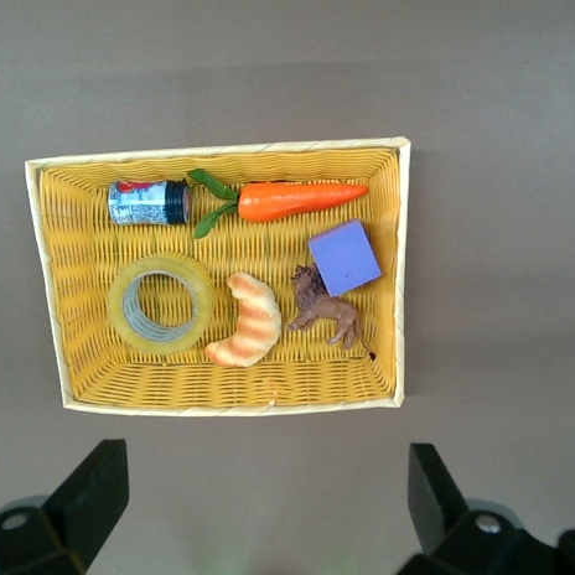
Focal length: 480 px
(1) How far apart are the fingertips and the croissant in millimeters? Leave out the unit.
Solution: 382
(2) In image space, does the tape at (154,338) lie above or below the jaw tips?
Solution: above
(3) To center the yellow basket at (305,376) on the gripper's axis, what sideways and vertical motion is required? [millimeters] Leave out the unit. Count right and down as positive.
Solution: [16, 102]
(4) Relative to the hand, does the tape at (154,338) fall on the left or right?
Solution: left
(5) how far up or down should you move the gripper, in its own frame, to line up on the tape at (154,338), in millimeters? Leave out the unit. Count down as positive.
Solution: 51
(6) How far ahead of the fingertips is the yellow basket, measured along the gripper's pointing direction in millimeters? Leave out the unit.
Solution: 398
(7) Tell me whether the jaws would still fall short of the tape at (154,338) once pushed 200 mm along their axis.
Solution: yes
